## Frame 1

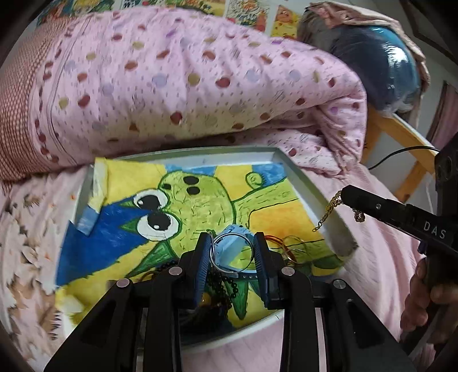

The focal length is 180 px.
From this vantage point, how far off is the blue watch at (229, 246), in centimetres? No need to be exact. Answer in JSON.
{"result_cm": 16}
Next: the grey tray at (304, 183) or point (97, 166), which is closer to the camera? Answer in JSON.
{"result": "point (97, 166)"}
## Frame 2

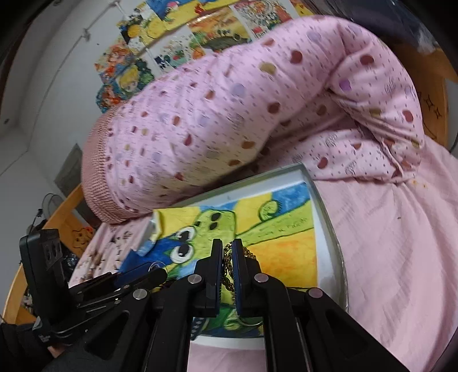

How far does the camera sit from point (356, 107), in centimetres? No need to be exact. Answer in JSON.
{"result_cm": 17}
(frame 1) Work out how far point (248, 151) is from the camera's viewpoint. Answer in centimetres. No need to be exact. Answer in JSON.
{"result_cm": 32}
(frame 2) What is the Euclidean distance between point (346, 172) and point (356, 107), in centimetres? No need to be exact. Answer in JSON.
{"result_cm": 10}
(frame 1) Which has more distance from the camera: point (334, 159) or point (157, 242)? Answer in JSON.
{"result": "point (334, 159)"}
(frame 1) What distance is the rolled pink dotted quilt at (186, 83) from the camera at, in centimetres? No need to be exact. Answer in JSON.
{"result_cm": 18}
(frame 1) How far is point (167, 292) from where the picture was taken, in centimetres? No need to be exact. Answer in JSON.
{"result_cm": 6}
